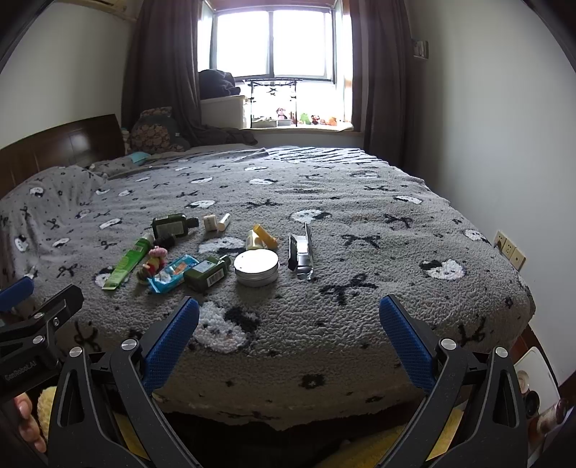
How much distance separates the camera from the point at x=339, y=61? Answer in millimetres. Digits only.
1830

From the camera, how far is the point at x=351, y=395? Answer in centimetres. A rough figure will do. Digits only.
23

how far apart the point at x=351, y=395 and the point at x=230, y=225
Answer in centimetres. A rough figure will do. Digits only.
40

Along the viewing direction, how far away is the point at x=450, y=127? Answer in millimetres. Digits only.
1132

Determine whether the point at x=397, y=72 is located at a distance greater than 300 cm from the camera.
No.

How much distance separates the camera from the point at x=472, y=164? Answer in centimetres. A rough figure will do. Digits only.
101

